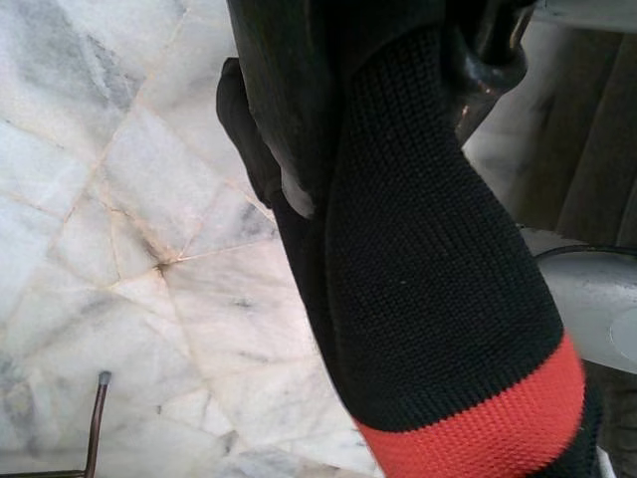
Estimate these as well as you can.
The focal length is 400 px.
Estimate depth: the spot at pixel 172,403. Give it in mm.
1079 mm
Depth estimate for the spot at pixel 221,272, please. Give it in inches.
36.6 in
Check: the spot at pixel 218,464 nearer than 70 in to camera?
Yes
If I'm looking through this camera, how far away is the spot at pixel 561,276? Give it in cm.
27.1 cm
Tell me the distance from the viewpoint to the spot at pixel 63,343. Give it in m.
0.928 m
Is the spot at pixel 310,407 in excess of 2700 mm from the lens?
No
